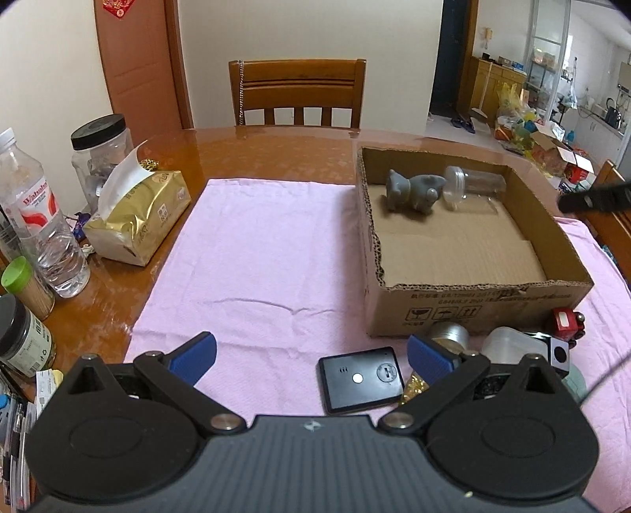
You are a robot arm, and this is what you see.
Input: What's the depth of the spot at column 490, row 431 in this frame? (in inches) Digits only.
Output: 1.9
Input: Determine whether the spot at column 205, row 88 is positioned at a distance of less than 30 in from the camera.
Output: No
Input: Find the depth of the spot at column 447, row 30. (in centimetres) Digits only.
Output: 248.9
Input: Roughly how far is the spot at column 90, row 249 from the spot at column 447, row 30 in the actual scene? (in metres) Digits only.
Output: 4.137
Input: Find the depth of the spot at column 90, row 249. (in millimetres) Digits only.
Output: 329
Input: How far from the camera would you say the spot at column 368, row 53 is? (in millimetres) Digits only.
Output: 1523
